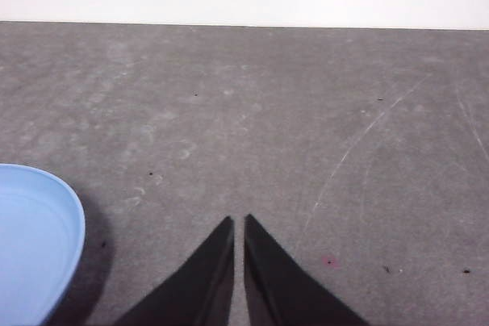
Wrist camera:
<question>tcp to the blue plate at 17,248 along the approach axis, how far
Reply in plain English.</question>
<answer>Roughly 4.4 inches.</answer>
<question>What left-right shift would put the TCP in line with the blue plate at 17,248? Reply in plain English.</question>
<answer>Just about 6.2 inches left.</answer>
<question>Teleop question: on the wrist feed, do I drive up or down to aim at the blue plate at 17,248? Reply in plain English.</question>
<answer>It's down.</answer>
